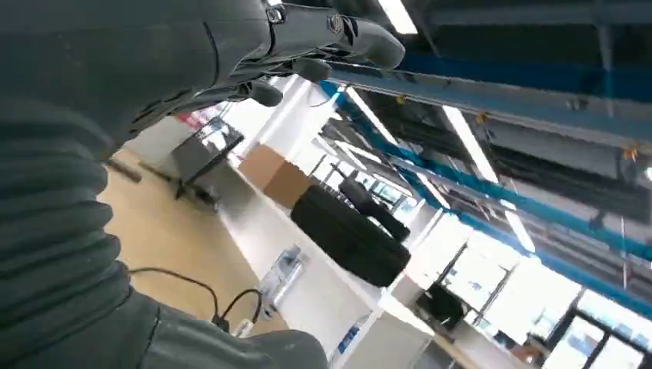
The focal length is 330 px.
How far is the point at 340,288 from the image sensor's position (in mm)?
835

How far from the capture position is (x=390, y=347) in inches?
22.82

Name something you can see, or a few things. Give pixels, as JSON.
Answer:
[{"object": "ceiling light strips", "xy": [470, 138]}]
